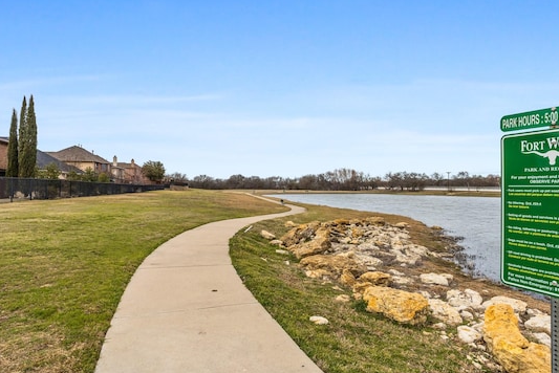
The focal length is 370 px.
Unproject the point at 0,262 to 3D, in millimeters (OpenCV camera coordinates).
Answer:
(-5904, 1613, 8317)

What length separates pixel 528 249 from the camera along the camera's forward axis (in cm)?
277

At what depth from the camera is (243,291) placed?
6.67 meters

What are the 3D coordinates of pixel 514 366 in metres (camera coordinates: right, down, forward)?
(2.71, 2.08, 4.22)

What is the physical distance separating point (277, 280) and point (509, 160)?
5768 millimetres

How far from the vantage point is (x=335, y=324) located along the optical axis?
547 centimetres

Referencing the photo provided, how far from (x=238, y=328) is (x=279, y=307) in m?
1.15

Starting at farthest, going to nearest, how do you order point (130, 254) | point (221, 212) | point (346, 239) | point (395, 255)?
1. point (221, 212)
2. point (346, 239)
3. point (395, 255)
4. point (130, 254)

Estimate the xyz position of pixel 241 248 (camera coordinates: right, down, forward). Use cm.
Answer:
(-113, 189, 1146)

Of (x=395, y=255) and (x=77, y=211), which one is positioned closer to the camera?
(x=395, y=255)

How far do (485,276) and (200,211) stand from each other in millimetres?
18146

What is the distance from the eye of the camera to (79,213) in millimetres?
18165

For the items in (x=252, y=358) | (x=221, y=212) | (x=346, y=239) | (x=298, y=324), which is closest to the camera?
(x=252, y=358)

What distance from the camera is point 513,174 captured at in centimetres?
291

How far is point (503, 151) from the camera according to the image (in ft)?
9.89

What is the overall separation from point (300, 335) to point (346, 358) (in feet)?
2.43

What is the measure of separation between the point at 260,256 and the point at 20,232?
751cm

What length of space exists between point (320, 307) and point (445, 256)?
11941mm

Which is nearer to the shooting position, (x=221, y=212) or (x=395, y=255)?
(x=395, y=255)

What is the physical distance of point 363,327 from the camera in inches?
215

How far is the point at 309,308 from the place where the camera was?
20.2ft

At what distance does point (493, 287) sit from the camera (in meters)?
10.6
